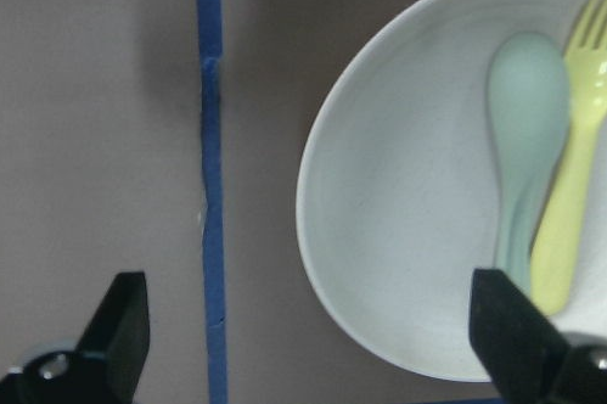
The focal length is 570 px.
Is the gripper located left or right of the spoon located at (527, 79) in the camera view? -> left
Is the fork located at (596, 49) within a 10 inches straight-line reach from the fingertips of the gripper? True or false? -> true
